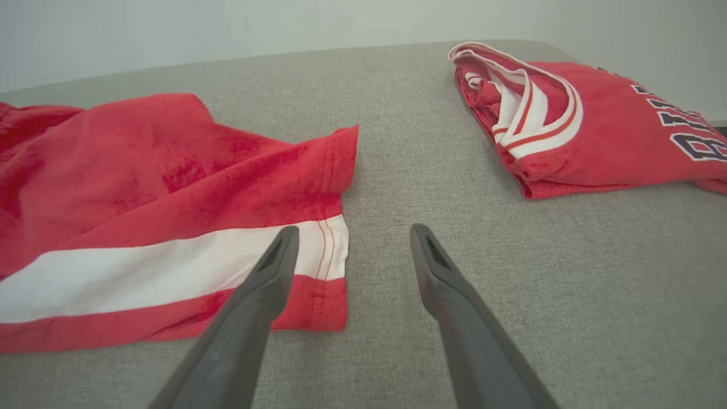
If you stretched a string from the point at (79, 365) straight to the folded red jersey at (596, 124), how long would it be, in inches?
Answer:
Around 13.9 inches, point to point.
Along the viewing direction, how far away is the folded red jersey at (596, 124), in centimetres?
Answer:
Estimated at 18.9 centimetres.
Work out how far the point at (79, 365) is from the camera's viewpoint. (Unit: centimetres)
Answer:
Its depth is about 14.0 centimetres.
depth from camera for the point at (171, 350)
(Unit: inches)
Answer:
Roughly 5.6 inches.
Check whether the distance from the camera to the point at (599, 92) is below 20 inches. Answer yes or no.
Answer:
Yes
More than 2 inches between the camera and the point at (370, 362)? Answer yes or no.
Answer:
Yes
